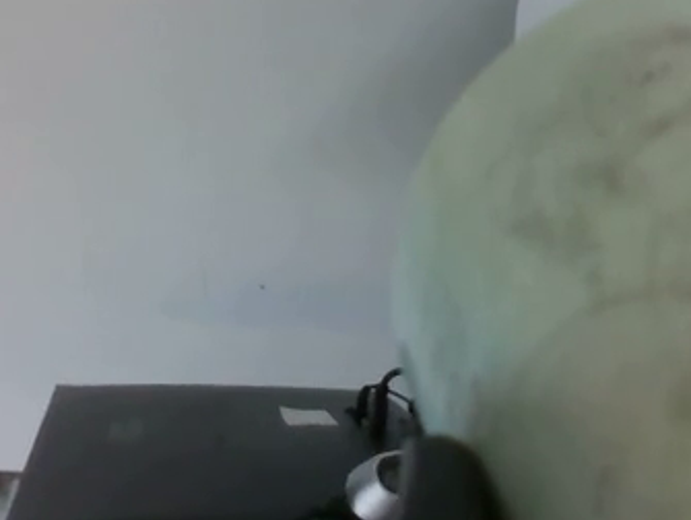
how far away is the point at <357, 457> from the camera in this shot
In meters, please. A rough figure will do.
0.96 meters

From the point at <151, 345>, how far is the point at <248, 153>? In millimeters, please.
287 millimeters

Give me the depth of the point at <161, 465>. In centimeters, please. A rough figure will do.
93 centimeters

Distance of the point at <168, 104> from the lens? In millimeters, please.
1555 millimeters

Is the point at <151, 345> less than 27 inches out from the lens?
Nope

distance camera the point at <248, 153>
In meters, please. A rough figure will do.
1.60 meters

